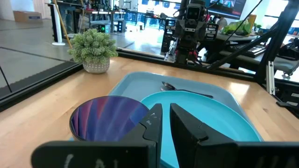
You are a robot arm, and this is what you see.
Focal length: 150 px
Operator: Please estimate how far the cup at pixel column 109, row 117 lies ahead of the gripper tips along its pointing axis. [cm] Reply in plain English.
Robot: Moving straight along its axis, the tool tip reaches the level of the cup at pixel column 109, row 117 after 7.6 cm.
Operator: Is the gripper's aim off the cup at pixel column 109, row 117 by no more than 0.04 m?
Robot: No.
